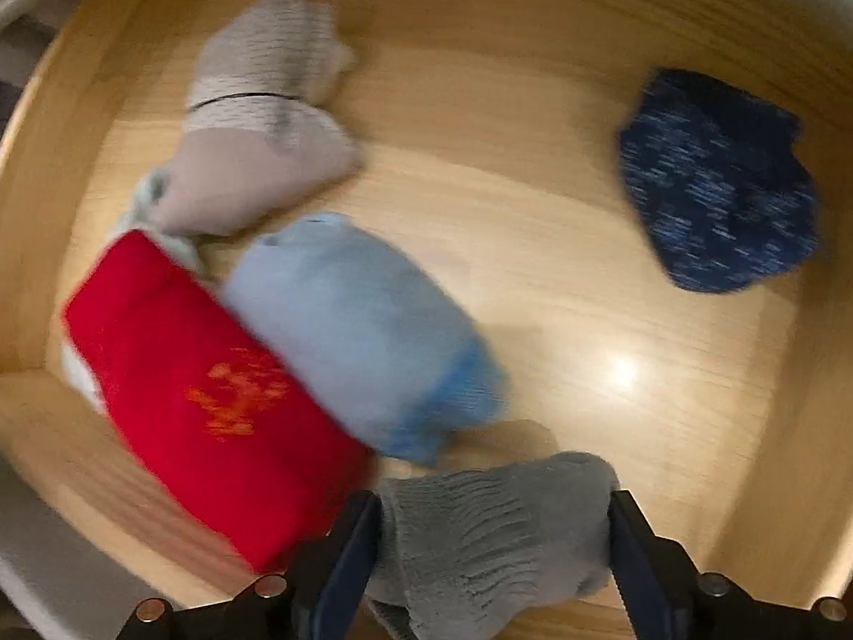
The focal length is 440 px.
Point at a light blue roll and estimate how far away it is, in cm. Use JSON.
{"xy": [358, 330], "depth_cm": 11.5}
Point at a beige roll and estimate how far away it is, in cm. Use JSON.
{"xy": [258, 145], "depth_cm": 12.3}
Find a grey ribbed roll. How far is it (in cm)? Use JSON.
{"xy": [486, 551], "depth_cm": 9.8}
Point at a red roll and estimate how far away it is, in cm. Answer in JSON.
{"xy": [208, 402], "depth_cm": 11.0}
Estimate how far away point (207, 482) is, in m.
0.106
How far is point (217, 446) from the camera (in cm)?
10.9
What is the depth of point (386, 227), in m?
0.159
